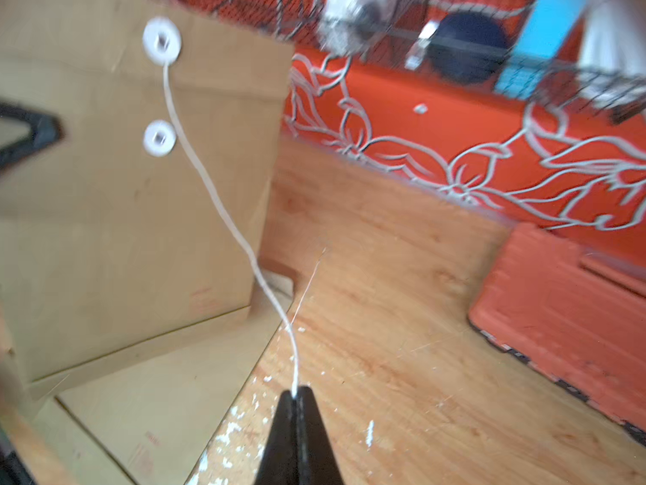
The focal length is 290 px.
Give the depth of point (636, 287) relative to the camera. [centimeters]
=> About 45.5 cm from the camera.
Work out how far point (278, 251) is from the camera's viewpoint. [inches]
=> Somewhere near 21.2 in.
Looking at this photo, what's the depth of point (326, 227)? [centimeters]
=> That's 56.9 cm.
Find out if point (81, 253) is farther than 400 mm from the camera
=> No
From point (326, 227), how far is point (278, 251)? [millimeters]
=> approx 107 mm
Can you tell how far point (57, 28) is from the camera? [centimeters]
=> It's roughly 16.1 cm from the lens.
